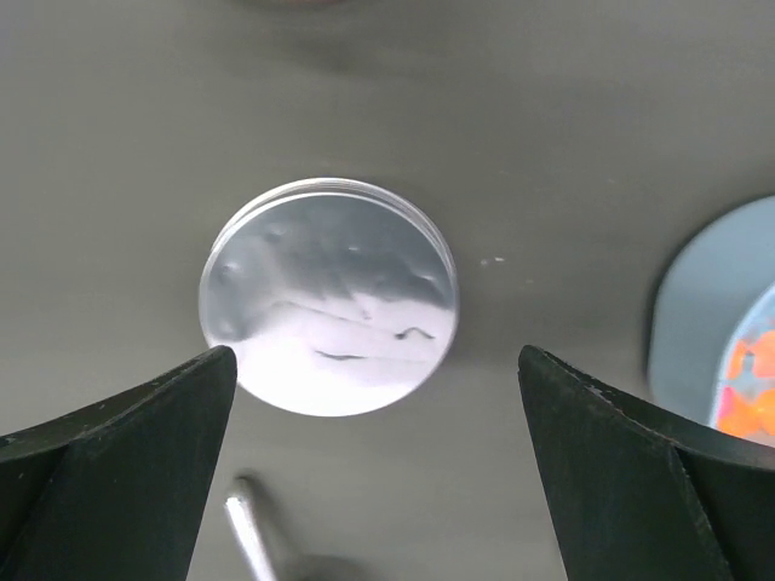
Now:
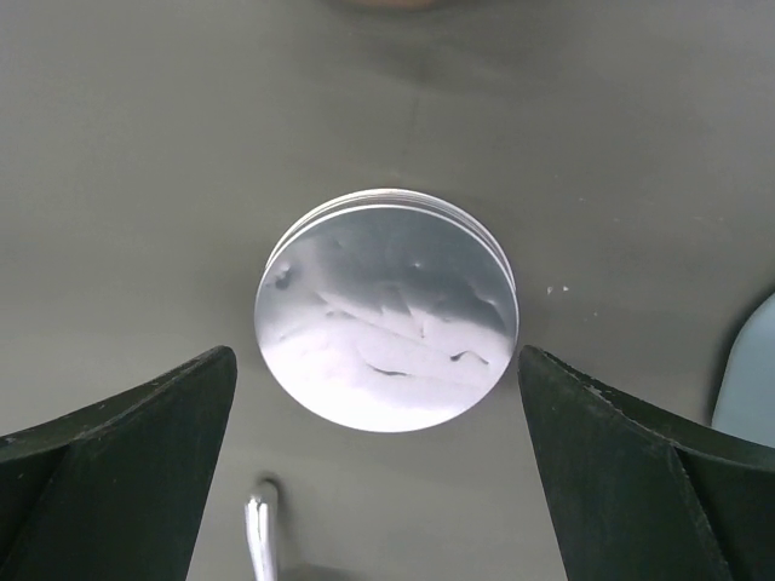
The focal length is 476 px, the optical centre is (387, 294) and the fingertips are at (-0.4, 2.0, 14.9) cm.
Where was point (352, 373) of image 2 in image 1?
[303, 360]
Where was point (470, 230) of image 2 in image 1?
[400, 211]
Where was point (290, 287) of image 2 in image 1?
[233, 281]
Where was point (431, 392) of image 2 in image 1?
[383, 372]
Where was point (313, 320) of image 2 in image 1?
[259, 311]
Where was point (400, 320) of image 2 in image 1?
[343, 304]
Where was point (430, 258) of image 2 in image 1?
[365, 241]
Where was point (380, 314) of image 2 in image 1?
[323, 300]
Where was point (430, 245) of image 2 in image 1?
[364, 228]
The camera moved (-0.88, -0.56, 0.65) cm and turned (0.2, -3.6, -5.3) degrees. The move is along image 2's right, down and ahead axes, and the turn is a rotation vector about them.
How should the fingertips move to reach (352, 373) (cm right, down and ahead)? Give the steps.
Same point in image 1: (303, 360)
Lens distortion: small
Corrected for the turn = (303, 360) rotated by (-0.2, 3.6, 5.3) degrees = (328, 354)
Parallax in x = 328 - 352 = -24 px
Pixels from centre = 328 - 387 = -59 px
Depth = (focal length · move right - pixels from centre · move ahead) / parallax = (476 · (-0.88) - (-59) · 0.65) / (-24) = (-418.88 - (-38.35)) / (-24) = -380.53 / (-24) = 15.9 cm
Right of the camera = (x - centre x) · depth / focal length = (352 - 387) · 15.9 / 476 = -1.2 cm
Down from the camera = (y - centre y) · depth / focal length = (373 - 294) · 15.9 / 476 = 2.6 cm
From the fingertips = (right, down, depth) - fingertips = (-1.2, 2.6, 15.9) - (-0.4, 2.0, 14.9) = (-0.8, 0.6, 1.0) cm
Between the fingers? maybe
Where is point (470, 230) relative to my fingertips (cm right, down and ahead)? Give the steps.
Same point in image 1: (400, 211)
Lens distortion: small
Corrected for the turn = (400, 211) rotated by (-0.2, 3.6, 5.3) degrees = (438, 215)
Parallax in x = 438 - 470 = -32 px
Pixels from centre = 438 - 387 = 51 px
Depth = (focal length · move right - pixels from centre · move ahead) / parallax = (476 · (-0.88) - 51 · 0.65) / (-32) = (-418.88 - 33.15) / (-32) = -452.03 / (-32) = 14.1 cm
Right of the camera = (x - centre x) · depth / focal length = (470 - 387) · 14.1 / 476 = 2.5 cm
Down from the camera = (y - centre y) · depth / focal length = (230 - 294) · 14.1 / 476 = -1.9 cm
From the fingertips = (right, down, depth) - fingertips = (2.5, -1.9, 14.1) - (-0.4, 2.0, 14.9) = (2.9, -3.9, -0.8) cm
Between the fingers? no
